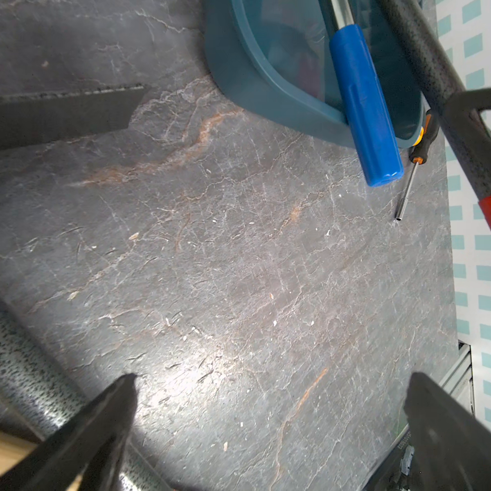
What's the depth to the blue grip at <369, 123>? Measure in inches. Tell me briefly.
The blue grip at <369, 123> sits 7.7 inches from the camera.
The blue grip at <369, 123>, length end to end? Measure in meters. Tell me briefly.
At full length, the blue grip at <369, 123> measures close to 0.113 meters.
